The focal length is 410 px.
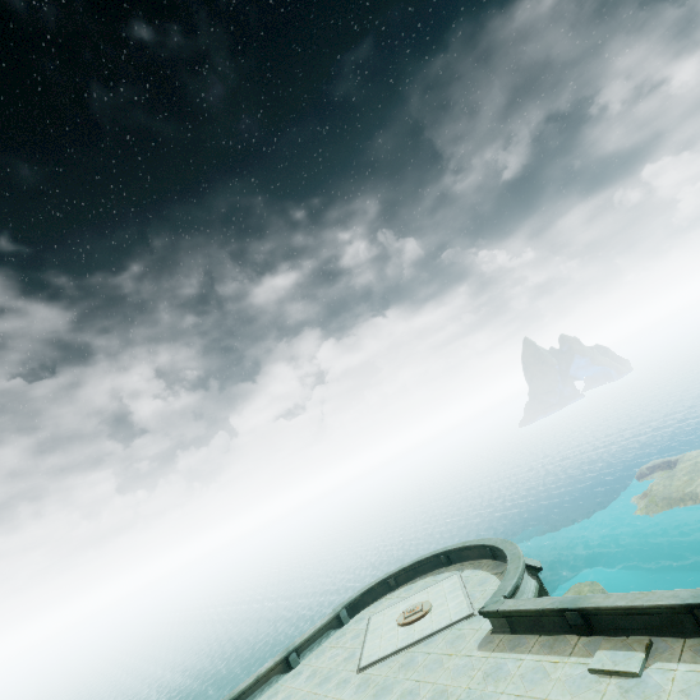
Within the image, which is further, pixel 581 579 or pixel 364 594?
pixel 581 579

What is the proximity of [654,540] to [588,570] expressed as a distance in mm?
8137

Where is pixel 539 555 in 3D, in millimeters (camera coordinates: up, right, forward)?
(-26726, 24523, 53638)

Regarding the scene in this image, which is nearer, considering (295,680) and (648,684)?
(648,684)

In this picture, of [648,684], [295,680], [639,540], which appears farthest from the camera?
[639,540]

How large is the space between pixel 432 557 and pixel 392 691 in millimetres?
11023

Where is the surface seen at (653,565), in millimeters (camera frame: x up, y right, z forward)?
(-20117, 28161, 38714)

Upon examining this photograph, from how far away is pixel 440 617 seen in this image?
1875cm

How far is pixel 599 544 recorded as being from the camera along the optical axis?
151 ft

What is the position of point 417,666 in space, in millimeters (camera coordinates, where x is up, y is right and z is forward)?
(-12335, 2584, 15972)

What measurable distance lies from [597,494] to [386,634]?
75041mm

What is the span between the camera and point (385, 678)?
1620 cm

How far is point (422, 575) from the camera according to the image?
25700 millimetres

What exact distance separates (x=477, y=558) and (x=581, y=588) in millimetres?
11595

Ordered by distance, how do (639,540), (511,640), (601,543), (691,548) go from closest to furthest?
1. (511,640)
2. (691,548)
3. (639,540)
4. (601,543)

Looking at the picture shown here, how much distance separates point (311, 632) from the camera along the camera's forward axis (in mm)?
22794

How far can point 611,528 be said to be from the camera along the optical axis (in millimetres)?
46205

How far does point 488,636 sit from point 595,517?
142 feet

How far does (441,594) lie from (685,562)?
30611mm

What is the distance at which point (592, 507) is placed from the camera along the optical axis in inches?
2885

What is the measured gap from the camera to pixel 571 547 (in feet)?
163

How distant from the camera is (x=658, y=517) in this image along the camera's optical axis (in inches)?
1687

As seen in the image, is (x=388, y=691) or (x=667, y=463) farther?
(x=667, y=463)
